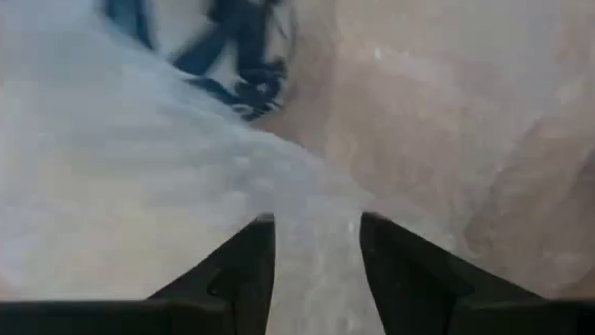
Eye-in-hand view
<question>Estimate the real-world distance between the spot at <227, 130> and the bubble wrap seen at <316, 270>. I need it in centimetres.</question>
<answer>Around 9.3 cm, point to point.</answer>
<question>Is the bubble wrap seen at <316, 270> less than 40 cm from the camera?</question>
<answer>Yep.</answer>
<question>The spot at <212, 113> vs the spot at <316, 304>, which is nearer the lens?</question>
<answer>Looks like the spot at <316, 304>.</answer>
<question>the spot at <330, 274> vs the spot at <239, 166>, which is further away</question>
<answer>the spot at <239, 166></answer>
<question>From the camera, how far is the spot at <4, 10>? I need it in centimetres.</question>
<answer>Around 27.5 cm.</answer>
